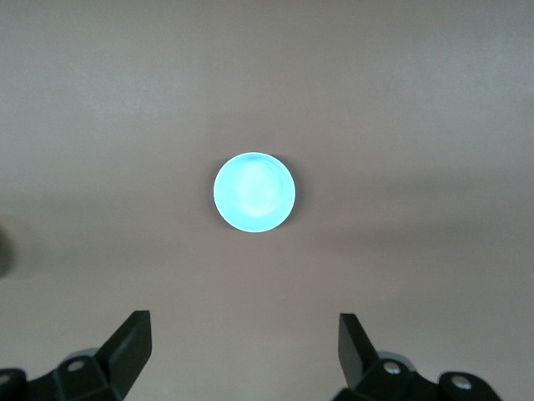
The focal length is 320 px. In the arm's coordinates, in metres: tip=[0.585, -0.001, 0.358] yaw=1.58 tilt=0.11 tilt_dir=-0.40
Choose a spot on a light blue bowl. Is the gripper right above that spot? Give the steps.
Light blue bowl: pixel (254, 185)
Spot straight below the gripper: (269, 191)
Gap right in the picture ≈ -0.023 m
Gap up in the picture ≈ 0.010 m
Picture right, in the arm's axes = (cos(yaw), sin(yaw)) = (cos(1.58), sin(1.58)) = (-0.009, 1.000)
Picture up, in the arm's axes = (-sin(yaw), cos(yaw)) = (-1.000, -0.009)
Move = gap right × picture right + gap up × picture up = -0.023 × (-0.009, 1.000) + 0.010 × (-1.000, -0.009) = (-0.010, -0.023) m
Target = tip + move = (0.585, -0.001) + (-0.010, -0.023) = (0.575, -0.024) m
Length of the move = √((-0.010)² + (-0.023)²) = 0.025 m
Lined up (within 0.02 m)? 0.025 ≥ 0.02, so no
